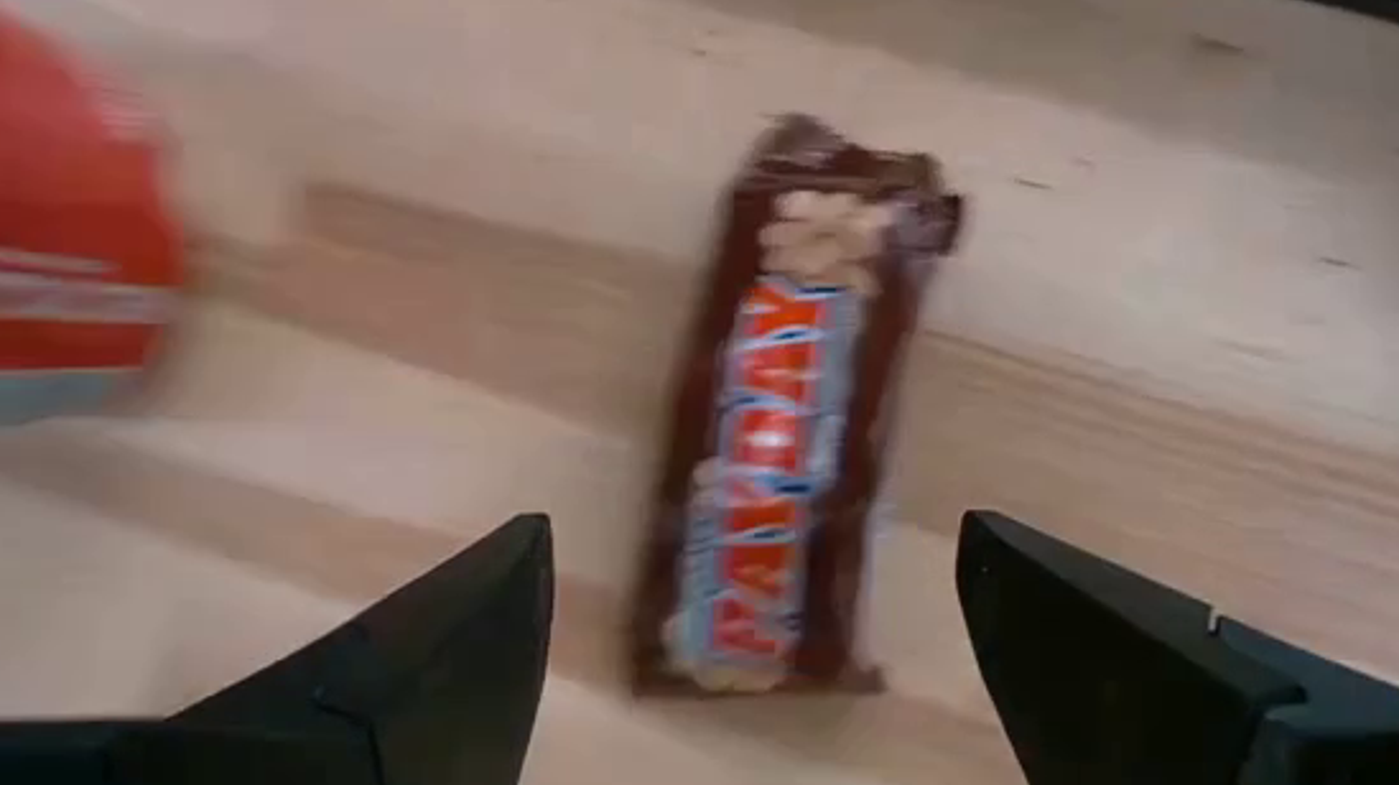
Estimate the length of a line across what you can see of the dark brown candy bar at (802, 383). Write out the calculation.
Physical size ≈ 8.8 cm
Edge pixels: (748, 692), (845, 140)
Apparent size = sqrt((845 - 748)^2 + (692 - 140)^2) = 560 px
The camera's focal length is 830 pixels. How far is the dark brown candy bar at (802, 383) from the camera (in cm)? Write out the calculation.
Distance = focal length * physical size / apparent size = 830 * 8.8 / 560 = 13.0 cm
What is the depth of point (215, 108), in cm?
14.5
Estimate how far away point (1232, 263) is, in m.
0.130
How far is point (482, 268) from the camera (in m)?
0.142
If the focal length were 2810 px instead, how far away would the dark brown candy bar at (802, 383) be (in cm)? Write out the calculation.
Distance = focal length * physical size / apparent size = 2810 * 8.8 / 560 = 44.2 cm
